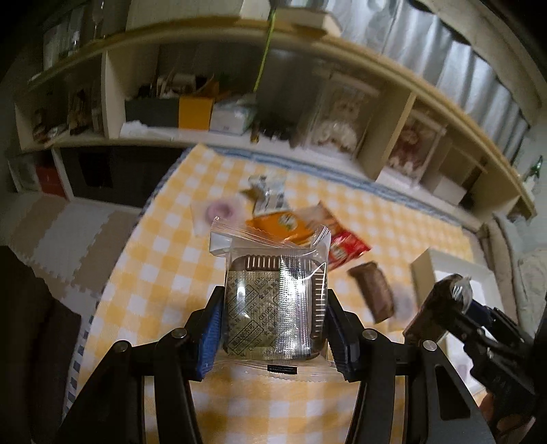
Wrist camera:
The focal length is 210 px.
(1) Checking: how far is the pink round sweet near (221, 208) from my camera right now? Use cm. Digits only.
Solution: 30.0
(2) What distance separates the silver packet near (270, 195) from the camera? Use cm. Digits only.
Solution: 33.0
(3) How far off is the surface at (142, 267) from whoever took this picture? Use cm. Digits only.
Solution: 21.0
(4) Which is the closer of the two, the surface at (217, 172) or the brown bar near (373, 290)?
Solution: brown bar near (373, 290)
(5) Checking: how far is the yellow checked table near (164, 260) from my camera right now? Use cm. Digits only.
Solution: 22.8
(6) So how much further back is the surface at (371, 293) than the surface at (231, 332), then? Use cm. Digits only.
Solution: 18.3
